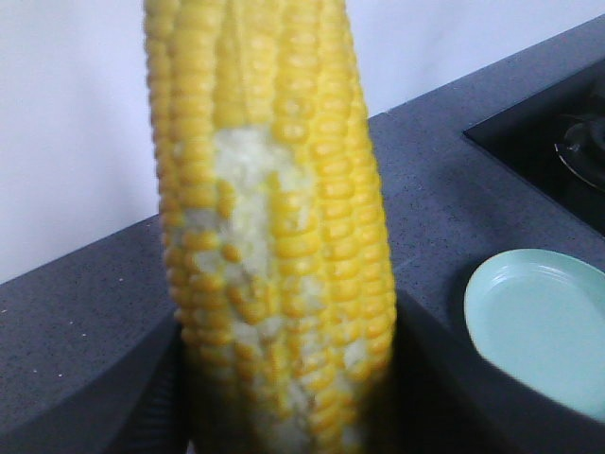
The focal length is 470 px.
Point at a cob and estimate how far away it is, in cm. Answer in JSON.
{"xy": [271, 213], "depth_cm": 8.5}
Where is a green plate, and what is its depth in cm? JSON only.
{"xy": [534, 302], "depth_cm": 51.6}
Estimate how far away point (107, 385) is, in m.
0.08
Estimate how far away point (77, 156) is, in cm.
46.6
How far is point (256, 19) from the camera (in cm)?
8.4
